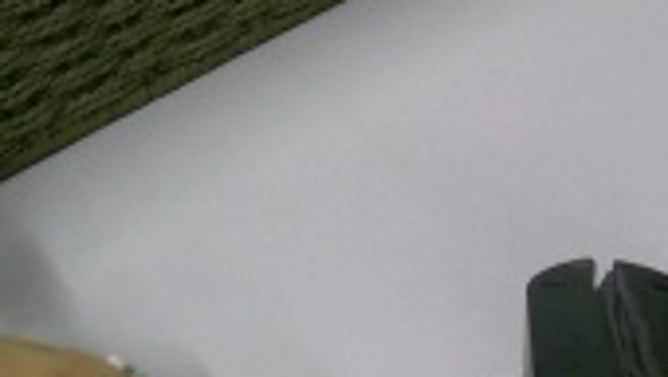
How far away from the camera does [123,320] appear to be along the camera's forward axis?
29.6 cm

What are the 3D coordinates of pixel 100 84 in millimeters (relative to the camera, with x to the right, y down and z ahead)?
(-88, -40, 366)

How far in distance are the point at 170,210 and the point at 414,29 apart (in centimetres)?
12.9

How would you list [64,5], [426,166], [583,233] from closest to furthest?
1. [583,233]
2. [426,166]
3. [64,5]

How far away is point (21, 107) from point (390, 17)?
0.494 feet

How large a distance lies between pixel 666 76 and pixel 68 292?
0.745 feet

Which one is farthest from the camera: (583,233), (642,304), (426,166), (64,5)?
(64,5)

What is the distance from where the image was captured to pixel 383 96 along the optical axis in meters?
0.35

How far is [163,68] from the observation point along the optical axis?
0.38 meters

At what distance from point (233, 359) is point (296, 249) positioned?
0.05m

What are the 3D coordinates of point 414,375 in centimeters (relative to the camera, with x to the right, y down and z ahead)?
(2.3, 5.4, 24.6)

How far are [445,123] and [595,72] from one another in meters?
0.06

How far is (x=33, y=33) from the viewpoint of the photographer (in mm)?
345

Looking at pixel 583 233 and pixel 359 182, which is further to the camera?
pixel 359 182

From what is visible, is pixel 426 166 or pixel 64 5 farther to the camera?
pixel 64 5

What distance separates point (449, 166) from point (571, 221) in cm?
5.3

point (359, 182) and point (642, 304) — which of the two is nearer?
point (642, 304)

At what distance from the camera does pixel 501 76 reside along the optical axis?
13.27 inches

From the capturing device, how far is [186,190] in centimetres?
33.5

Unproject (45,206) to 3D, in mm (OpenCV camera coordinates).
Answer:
(-105, 8, 350)

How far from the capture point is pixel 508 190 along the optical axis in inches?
11.43

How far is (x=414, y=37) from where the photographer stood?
1.216 ft

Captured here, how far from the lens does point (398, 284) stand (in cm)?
27.3
